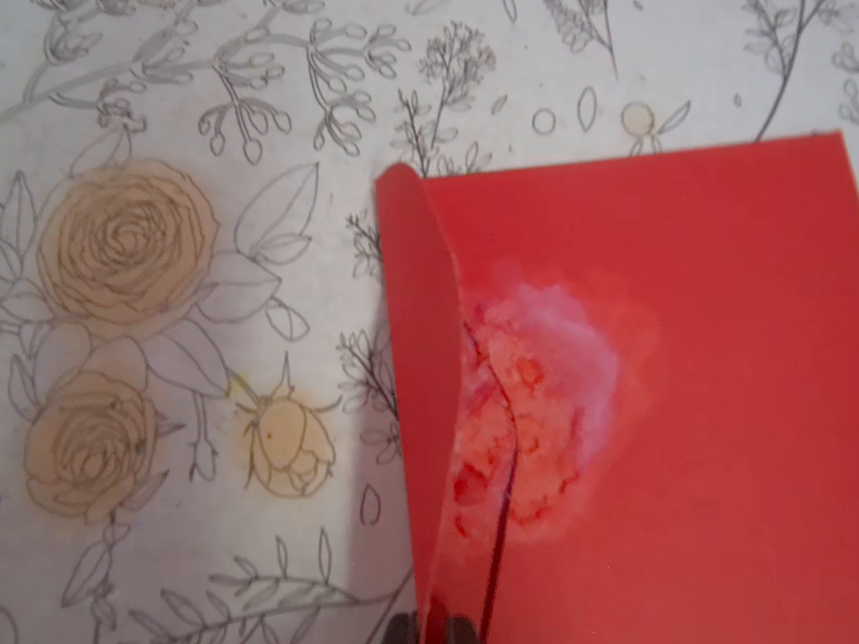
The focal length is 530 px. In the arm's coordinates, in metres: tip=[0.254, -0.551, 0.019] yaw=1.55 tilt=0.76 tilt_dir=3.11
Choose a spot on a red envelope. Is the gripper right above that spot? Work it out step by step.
Red envelope: at (733, 456)
Going straight down, the gripper lands at: (446, 634)
Offset right in the image ≈ 0.058 m
Offset up in the image ≈ 0.029 m
Image right, in the arm's axes = (cos(yaw), sin(yaw)) = (cos(1.55), sin(1.55)) = (0.021, 1.000)
Image up, in the arm's axes = (-sin(yaw), cos(yaw)) = (-1.000, 0.021)
Move = offset right · image right + offset up · image up = 0.058 · (0.021, 1.000) + 0.029 · (-1.000, 0.021) = (-0.028, 0.059) m
Goal = tip + move = (0.254, -0.551) + (-0.028, 0.059) = (0.226, -0.492) m
Length of the move = √((-0.028)² + 0.059²) = 0.065 m
Lined up (within 0.02 m)? 0.065 ≥ 0.02, so no
